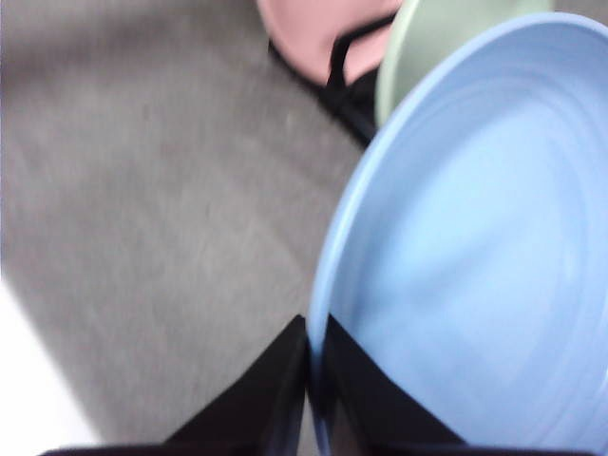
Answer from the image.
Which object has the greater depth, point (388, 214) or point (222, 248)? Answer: That would be point (222, 248).
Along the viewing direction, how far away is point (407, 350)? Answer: Looks like 5.6in.
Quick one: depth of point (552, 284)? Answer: I'd say 6.8in.
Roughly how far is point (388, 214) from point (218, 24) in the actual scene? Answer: Straight line: 15.2in.
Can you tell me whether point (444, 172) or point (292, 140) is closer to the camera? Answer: Point (444, 172) is closest.
